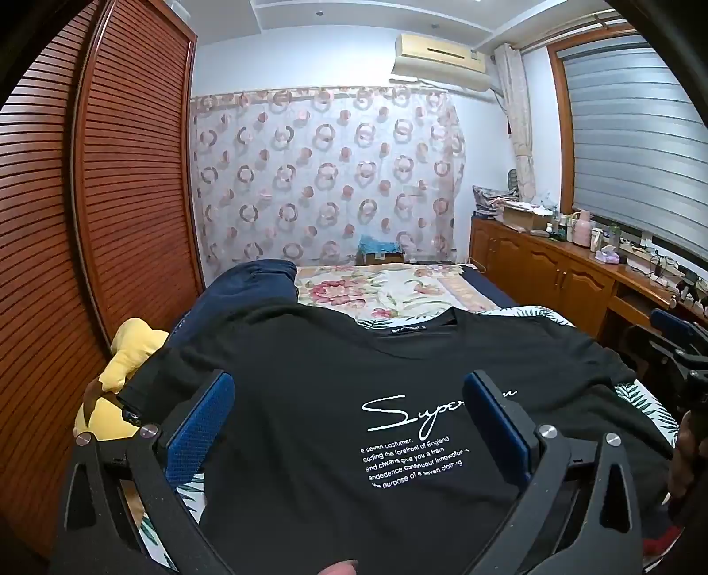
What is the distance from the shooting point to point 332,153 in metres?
1.896

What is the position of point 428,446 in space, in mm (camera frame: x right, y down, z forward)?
(78, 138, 224)

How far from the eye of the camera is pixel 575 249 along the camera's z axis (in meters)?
1.227

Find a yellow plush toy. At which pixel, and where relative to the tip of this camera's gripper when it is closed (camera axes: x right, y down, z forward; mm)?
[128, 354], offset (-442, 76, 293)

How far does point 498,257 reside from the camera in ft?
6.298

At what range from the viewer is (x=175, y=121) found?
2.767ft

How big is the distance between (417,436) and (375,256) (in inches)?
73.46

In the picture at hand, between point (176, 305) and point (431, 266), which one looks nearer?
point (176, 305)

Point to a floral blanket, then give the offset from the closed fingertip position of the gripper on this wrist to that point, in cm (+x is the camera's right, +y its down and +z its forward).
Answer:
[398, 288], offset (25.3, -9.1, 115.8)

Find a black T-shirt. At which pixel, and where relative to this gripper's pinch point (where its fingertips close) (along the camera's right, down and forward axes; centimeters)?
(336, 381), offset (-0.9, 5.5, 16.5)

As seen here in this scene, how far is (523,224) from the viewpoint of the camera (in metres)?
1.596

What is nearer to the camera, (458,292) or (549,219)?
(458,292)

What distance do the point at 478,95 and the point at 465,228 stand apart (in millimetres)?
1314

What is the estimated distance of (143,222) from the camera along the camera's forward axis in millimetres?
743

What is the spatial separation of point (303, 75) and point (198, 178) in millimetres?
1168

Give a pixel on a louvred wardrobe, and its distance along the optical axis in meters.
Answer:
[133,177], 0.643 meters

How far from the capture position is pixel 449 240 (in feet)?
7.371

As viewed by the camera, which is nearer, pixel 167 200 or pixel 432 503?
pixel 432 503

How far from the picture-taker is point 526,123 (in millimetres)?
1560

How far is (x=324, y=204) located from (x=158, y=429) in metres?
2.129

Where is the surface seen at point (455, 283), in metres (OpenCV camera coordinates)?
(0.573, -0.088, 1.360)
